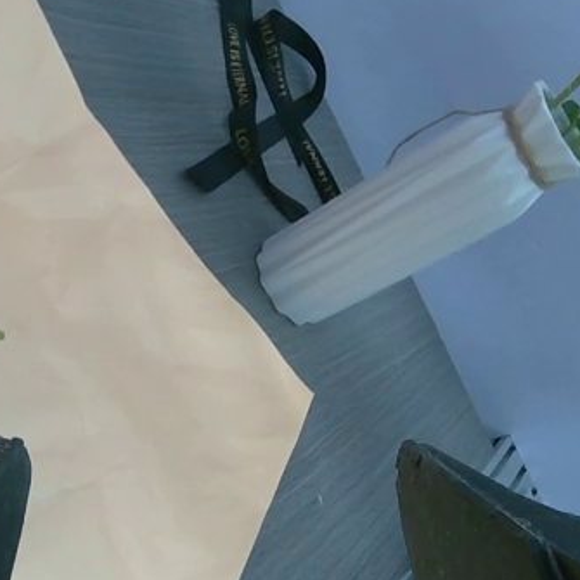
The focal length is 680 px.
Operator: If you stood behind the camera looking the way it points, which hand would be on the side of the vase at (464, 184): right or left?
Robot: right
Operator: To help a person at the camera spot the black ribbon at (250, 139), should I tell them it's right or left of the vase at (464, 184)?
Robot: left
